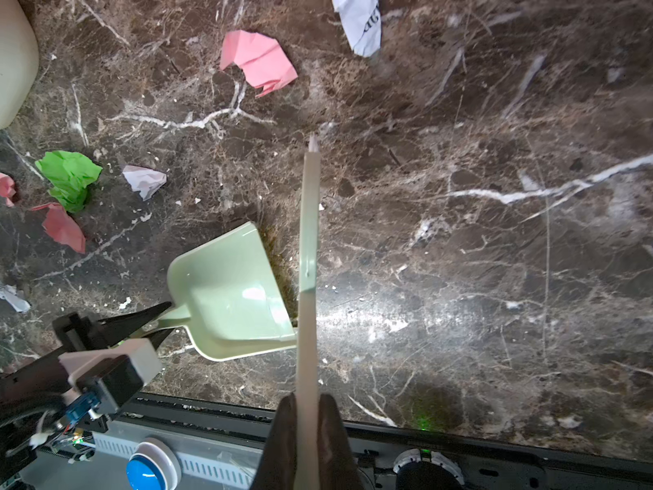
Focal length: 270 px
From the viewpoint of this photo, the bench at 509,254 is 24.0 cm away.
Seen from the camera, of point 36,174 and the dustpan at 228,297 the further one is point 36,174.
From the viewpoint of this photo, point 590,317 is 23.4 cm away.
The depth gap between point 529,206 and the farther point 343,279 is 5.1 cm.
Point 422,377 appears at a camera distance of 27.9 cm.
